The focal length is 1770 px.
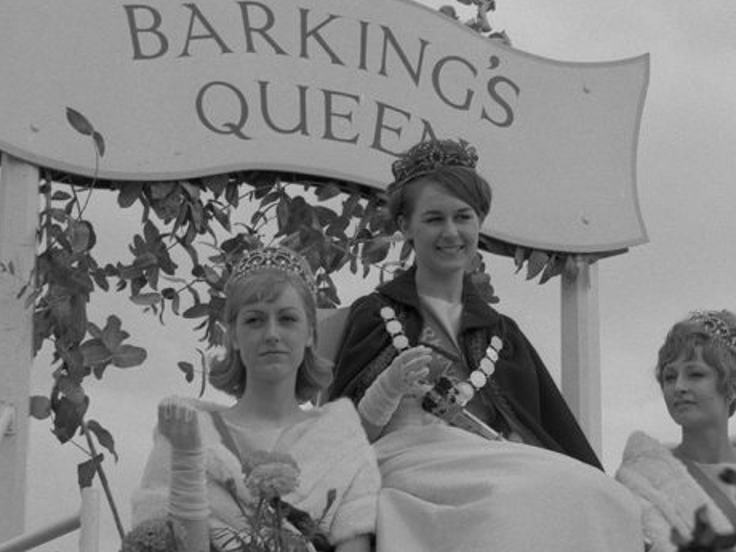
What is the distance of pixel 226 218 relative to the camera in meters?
5.23

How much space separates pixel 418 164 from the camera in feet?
15.5

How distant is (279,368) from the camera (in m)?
4.26

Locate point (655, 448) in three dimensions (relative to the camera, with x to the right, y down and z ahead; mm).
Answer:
(745, 449, 4558)

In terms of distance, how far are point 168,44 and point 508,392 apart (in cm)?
142

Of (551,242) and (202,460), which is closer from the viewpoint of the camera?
(202,460)

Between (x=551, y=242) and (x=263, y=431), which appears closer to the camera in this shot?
(x=263, y=431)

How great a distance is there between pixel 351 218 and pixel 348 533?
161 cm

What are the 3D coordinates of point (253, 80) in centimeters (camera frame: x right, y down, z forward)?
(-33, -57, 523)

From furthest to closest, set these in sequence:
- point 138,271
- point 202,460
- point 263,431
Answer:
point 138,271 → point 263,431 → point 202,460

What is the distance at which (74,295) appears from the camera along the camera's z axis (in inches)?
191

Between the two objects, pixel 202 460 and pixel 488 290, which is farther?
pixel 488 290

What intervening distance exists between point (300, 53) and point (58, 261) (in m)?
1.00

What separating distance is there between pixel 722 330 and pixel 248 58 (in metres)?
1.61

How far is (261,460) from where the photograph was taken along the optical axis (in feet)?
11.3

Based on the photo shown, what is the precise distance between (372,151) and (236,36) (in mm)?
517

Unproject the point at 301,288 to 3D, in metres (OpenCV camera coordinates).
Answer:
(-0.16, 0.03, 4.30)

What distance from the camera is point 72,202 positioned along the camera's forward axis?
16.3 ft

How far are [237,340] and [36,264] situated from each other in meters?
0.77

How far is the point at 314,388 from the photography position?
14.7 ft

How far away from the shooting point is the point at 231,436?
13.7 feet

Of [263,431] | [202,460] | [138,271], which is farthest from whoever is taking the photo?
[138,271]

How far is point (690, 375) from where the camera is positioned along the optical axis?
4.61 meters
